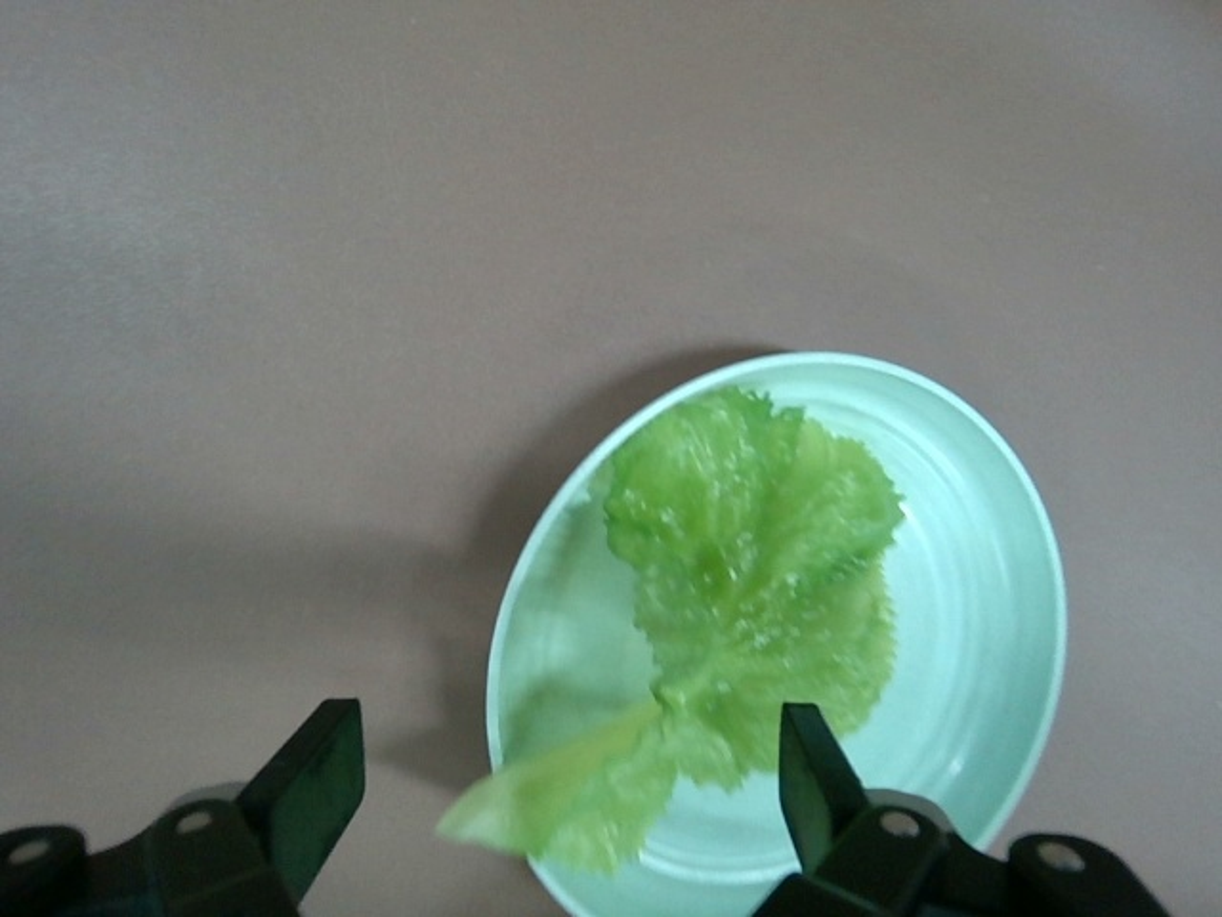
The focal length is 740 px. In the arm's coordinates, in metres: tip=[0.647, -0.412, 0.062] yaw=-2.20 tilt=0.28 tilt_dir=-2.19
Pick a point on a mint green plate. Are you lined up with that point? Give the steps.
Mint green plate: pixel (993, 633)
Where the gripper would land: (528, 662)
Gap right in the picture ~ 0.164 m
Gap up in the picture ~ -0.009 m (as if seen from straight overhead; perspective puts the point's pixel above the landing spot)
Picture right, in the arm's axes = (cos(yaw), sin(yaw)) = (cos(-2.20), sin(-2.20)) = (-0.589, -0.808)
Picture up, in the arm's axes = (-sin(yaw), cos(yaw)) = (0.808, -0.589)
Move = gap right * picture right + gap up * picture up = 0.164 * (-0.589, -0.808) + (-0.009) * (0.808, -0.589) = (-0.104, -0.127) m
New position = tip + move = (0.647, -0.412) + (-0.104, -0.127) = (0.543, -0.539) m
Distance to move = sqrt((-0.104)**2 + (-0.127)**2) = 0.164 m
Lined up (within 0.02 m)? 0.164 >= 0.02, so no
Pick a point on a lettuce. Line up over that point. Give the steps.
Lettuce: pixel (764, 575)
Where the gripper would land: (528, 662)
Gap right in the picture ~ 0.074 m
Gap up in the picture ~ 0.021 m
Picture right, in the arm's axes = (cos(yaw), sin(yaw)) = (cos(-2.20), sin(-2.20)) = (-0.589, -0.808)
Picture up, in the arm's axes = (-sin(yaw), cos(yaw)) = (0.808, -0.589)
Move = gap right * picture right + gap up * picture up = 0.074 * (-0.589, -0.808) + 0.021 * (0.808, -0.589) = (-0.027, -0.072) m
New position = tip + move = (0.647, -0.412) + (-0.027, -0.072) = (0.620, -0.484) m
Distance to move = sqrt((-0.027)**2 + (-0.072)**2) = 0.077 m
Lined up before moving (within 0.02 m)? 0.077 >= 0.02, so no
